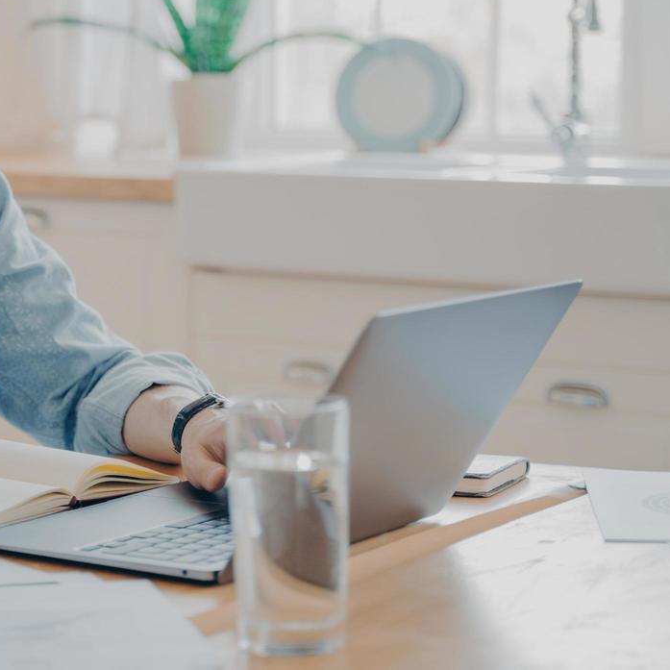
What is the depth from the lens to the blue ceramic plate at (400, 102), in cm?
296.9
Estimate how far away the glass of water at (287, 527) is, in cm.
79.4
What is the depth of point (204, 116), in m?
2.984
